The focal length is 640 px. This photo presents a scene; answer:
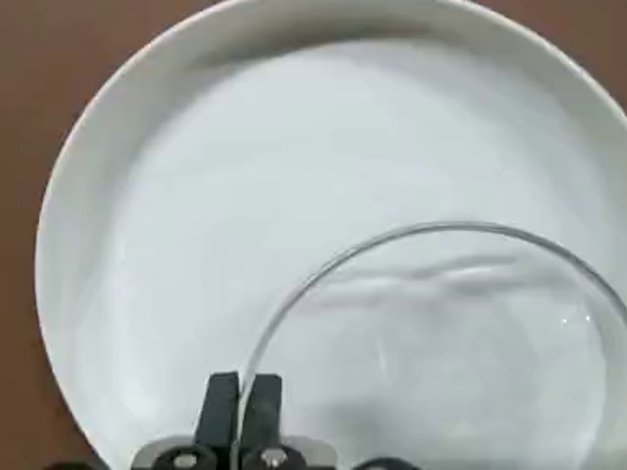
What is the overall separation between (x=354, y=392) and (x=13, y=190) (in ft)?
0.427

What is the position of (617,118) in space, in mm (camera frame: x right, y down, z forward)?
(75, -29, 157)

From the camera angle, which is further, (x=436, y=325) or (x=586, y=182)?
(x=436, y=325)

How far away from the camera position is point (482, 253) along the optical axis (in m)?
0.187

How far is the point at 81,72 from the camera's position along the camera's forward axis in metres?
0.192

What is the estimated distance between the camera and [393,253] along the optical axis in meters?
0.191

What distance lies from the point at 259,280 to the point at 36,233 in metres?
0.078

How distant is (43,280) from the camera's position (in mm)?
195

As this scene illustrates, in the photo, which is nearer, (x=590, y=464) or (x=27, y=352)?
(x=590, y=464)

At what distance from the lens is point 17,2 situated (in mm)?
188

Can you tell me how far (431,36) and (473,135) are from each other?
30 mm

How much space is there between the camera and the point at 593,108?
16.0 centimetres

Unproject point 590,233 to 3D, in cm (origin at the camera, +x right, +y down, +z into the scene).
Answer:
(7.6, -0.1, 17.8)

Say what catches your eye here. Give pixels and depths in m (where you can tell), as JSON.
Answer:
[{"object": "clear rimmed petri dish", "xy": [478, 347]}, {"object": "white disc", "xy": [251, 200], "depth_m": 0.194}]

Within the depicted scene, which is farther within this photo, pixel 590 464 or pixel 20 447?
pixel 20 447

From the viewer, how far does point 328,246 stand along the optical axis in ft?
0.637

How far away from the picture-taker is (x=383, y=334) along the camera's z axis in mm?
199

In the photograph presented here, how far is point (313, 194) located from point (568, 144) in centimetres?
7.2
